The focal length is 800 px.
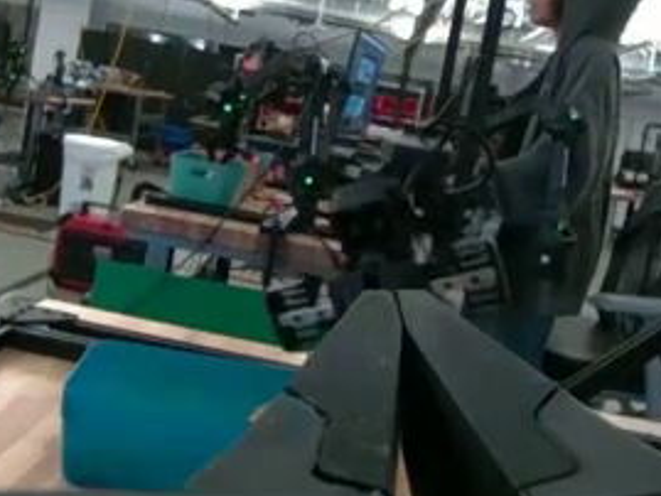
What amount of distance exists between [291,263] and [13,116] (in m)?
4.70

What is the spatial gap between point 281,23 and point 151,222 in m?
4.04

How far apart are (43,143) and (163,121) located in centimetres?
88.5

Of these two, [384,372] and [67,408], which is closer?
[384,372]

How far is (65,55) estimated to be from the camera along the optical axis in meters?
5.62

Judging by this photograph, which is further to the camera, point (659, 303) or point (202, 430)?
point (659, 303)

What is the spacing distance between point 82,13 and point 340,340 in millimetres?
6052

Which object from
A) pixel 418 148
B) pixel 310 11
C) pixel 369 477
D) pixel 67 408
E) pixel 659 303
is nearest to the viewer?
pixel 369 477

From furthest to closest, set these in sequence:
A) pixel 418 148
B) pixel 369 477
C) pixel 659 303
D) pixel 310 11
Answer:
1. pixel 310 11
2. pixel 659 303
3. pixel 418 148
4. pixel 369 477

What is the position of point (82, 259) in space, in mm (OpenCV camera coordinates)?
(-1280, 53, 4104)

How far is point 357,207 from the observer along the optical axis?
0.61 meters

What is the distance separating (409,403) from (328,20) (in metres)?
5.67

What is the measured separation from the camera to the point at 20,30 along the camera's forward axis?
18.313 ft

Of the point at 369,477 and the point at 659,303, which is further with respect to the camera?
the point at 659,303

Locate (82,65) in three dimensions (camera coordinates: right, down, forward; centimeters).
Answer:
(-177.6, -131.0, 559.4)

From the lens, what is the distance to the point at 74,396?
0.55m

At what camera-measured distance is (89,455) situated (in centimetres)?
55.7

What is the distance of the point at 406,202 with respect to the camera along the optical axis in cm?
63.6

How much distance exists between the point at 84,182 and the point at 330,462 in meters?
5.45

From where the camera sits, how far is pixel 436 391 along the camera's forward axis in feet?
0.27

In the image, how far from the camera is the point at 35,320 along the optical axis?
2.712 feet

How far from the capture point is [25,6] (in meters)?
5.49

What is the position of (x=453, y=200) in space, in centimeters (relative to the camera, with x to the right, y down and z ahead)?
(10.3, -4.1, 67.2)
